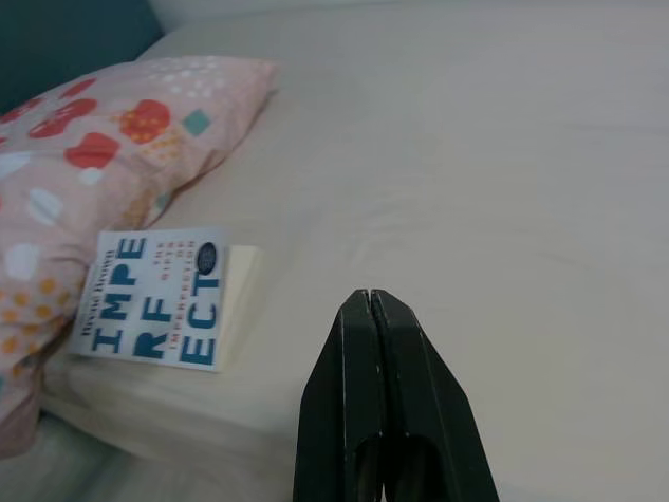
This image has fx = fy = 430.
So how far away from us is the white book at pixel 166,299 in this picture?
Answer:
Around 45.3cm.
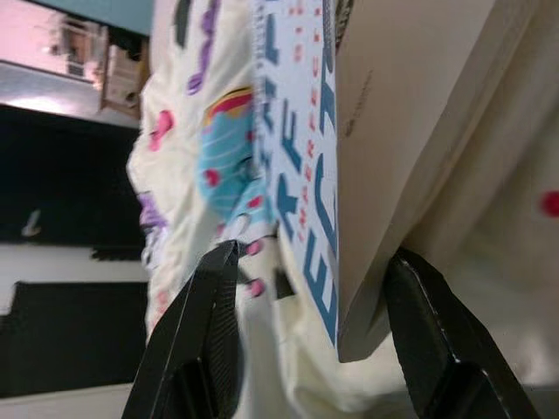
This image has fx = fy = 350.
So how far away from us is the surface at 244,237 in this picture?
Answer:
Around 23.9cm.
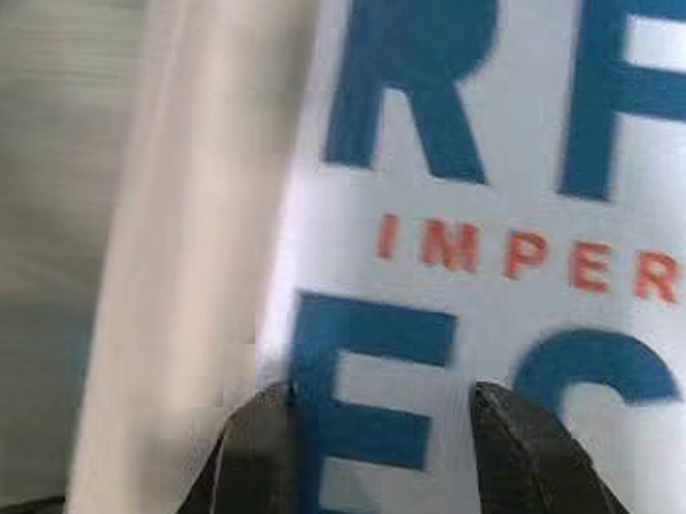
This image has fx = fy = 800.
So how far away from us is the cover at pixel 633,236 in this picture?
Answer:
Around 11.7cm.
